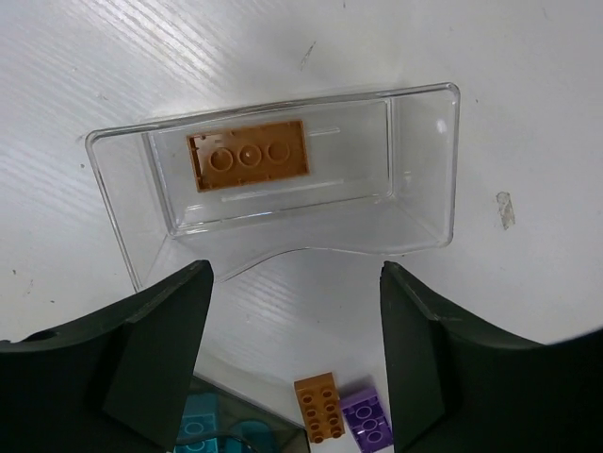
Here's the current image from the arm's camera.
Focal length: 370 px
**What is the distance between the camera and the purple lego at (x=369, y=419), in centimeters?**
29.4

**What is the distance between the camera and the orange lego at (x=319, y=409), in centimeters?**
29.7

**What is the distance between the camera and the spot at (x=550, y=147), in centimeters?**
24.9

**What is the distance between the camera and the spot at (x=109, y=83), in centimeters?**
19.7

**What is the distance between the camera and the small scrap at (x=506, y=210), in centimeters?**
26.3

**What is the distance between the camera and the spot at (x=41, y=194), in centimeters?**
21.3

